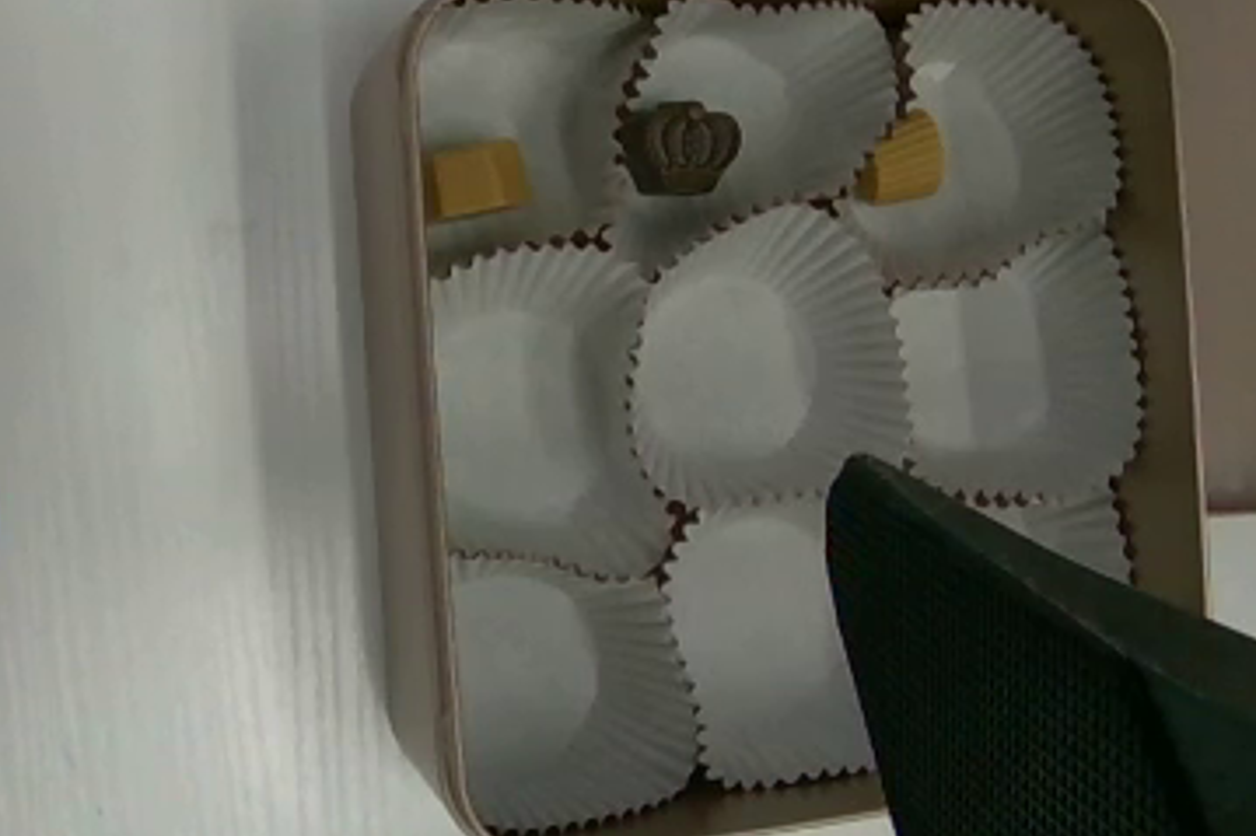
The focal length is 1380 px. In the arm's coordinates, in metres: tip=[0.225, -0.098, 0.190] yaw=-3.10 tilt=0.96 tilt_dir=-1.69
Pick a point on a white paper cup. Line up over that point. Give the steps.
White paper cup: at (568, 676)
Going straight down, the gripper lands at: (245, 455)
Error right in the image ≈ 0.077 m
Error up in the image ≈ -0.053 m
Image right, in the arm's axes = (cos(yaw), sin(yaw)) = (cos(-3.10), sin(-3.10)) = (-0.999, -0.042)
Image up, in the arm's axes = (-sin(yaw), cos(yaw)) = (0.042, -0.999)
Move = error right * image right + error up * image up = 0.077 * (-0.999, -0.042) + (-0.053) * (0.042, -0.999) = (-0.079, 0.050) m
Goal = tip + move = (0.225, -0.098) + (-0.079, 0.050) = (0.146, -0.048) m
Length of the move = sqrt((-0.079)^2 + 0.050^2) = 0.093 m
Already lined up (within 0.02 m)? 0.093 >= 0.02, so no
